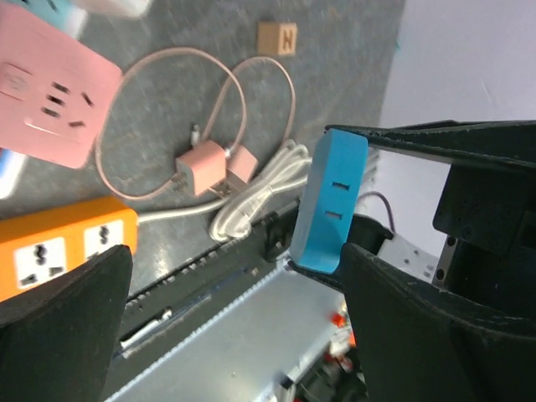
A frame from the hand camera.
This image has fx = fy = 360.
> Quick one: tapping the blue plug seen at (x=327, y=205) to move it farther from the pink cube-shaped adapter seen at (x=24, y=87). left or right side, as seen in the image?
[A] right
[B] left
B
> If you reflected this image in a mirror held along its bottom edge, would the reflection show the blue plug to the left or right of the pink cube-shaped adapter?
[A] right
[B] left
A
